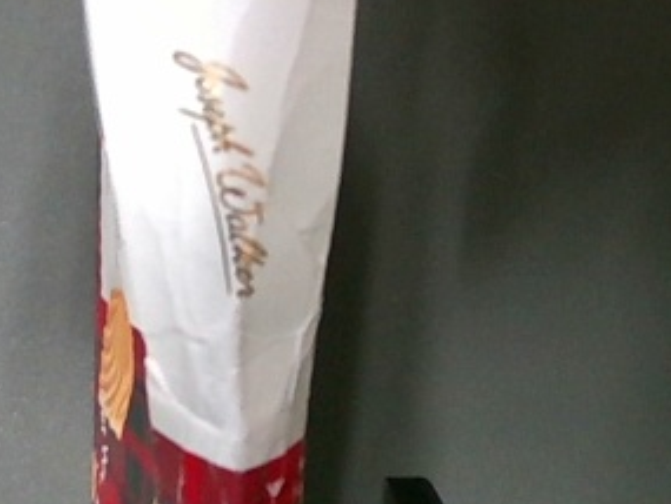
depth to point (128, 227) (cm): 12
depth to point (64, 345) (cm): 22
depth to point (542, 130) (cm): 23
depth to point (255, 453) (cm): 11
